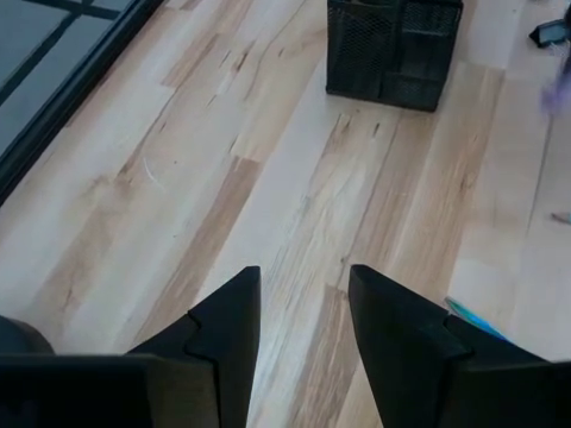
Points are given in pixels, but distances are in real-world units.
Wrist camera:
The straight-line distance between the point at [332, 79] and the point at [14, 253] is 334 mm.
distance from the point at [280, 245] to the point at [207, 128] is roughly 147 mm
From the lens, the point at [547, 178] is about 321 mm away.
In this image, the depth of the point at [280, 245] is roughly 318 mm.
